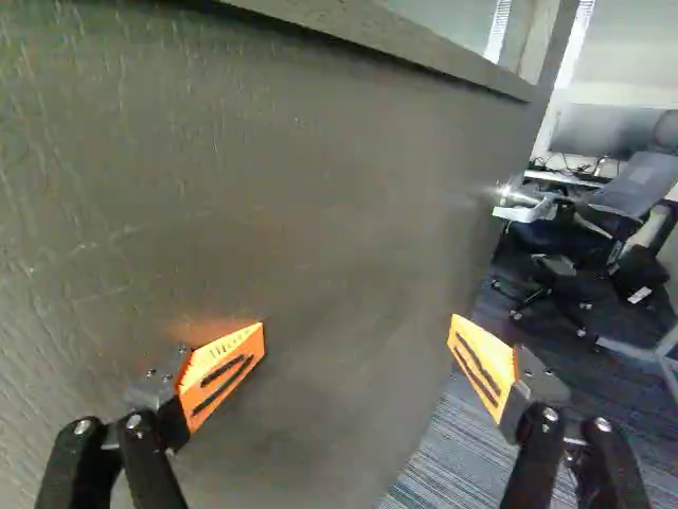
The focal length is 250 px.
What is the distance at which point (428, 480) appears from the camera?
2.928 feet

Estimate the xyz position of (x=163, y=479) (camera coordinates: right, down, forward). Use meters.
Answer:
(-0.060, 0.070, 0.081)

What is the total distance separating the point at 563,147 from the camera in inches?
82.22

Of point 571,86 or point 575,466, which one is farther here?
point 571,86

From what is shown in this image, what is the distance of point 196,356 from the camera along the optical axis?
0.14m

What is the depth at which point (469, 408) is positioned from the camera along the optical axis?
1122 millimetres

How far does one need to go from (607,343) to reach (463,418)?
1.07m

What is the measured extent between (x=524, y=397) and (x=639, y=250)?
303.1 centimetres

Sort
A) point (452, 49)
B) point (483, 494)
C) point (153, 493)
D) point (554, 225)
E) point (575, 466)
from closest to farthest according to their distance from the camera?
point (153, 493)
point (575, 466)
point (452, 49)
point (483, 494)
point (554, 225)

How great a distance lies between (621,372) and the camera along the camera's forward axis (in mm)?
1305

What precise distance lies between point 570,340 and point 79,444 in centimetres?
205.1

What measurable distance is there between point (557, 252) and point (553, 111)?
4.975 feet

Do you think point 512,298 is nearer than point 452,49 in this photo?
No

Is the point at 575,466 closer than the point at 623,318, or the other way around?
the point at 575,466

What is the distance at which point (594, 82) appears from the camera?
6.287 feet

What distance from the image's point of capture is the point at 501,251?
8.103 feet

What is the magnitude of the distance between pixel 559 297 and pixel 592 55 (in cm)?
188.9

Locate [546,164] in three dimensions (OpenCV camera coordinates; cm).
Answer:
(181.0, -91.9, 228.3)

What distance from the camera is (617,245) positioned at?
1.27 metres

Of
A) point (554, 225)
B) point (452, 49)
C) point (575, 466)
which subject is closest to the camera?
point (575, 466)

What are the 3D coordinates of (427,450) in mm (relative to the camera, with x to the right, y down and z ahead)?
(310, 716, 978)

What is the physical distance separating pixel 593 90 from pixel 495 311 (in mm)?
1968

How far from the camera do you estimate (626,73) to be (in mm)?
1801
